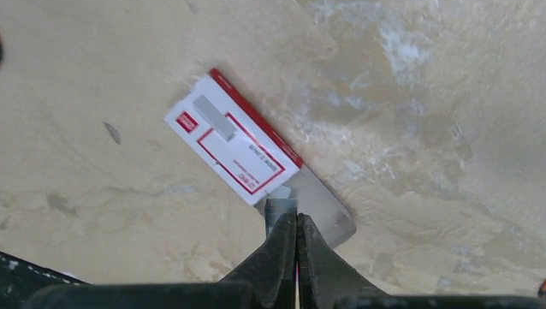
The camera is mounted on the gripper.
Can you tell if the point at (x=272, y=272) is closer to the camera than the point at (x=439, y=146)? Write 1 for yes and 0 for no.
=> 1
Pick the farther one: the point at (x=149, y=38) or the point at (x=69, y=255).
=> The point at (x=69, y=255)
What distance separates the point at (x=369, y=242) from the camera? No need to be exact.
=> Approximately 22cm
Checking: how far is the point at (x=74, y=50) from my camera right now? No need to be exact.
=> Approximately 21cm
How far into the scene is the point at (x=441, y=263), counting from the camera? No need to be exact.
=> Approximately 22cm
